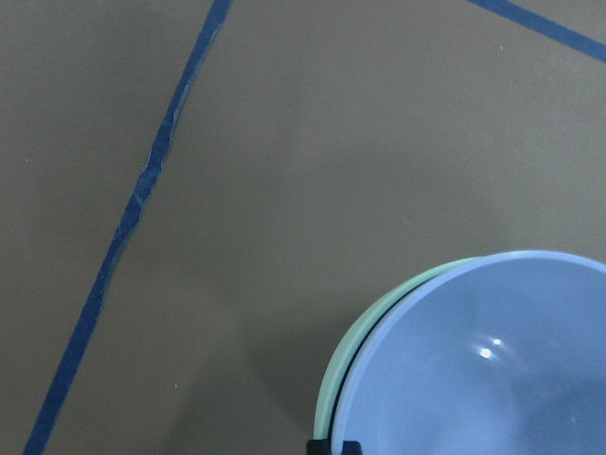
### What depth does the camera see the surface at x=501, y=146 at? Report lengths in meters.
That's 0.252 meters.

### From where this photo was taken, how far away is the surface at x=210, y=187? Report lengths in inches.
9.5 inches from the camera.

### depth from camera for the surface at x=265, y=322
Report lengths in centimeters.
It's 24.1 centimeters away.

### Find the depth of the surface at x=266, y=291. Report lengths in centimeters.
24.2 centimeters, roughly.

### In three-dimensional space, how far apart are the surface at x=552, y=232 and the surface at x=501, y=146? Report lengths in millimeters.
Best guess: 58 millimeters.

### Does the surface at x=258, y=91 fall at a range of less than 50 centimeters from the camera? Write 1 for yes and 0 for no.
1

